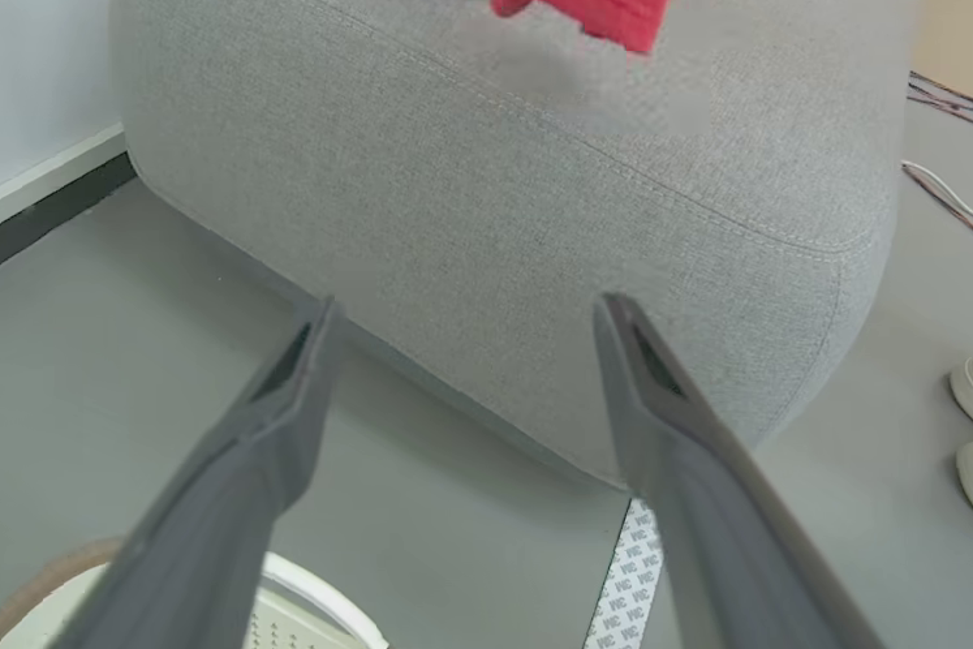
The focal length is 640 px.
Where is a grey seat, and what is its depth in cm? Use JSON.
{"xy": [468, 170], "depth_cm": 38.2}
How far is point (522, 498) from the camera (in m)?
0.558
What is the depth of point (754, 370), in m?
0.375
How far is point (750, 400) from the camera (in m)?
0.388
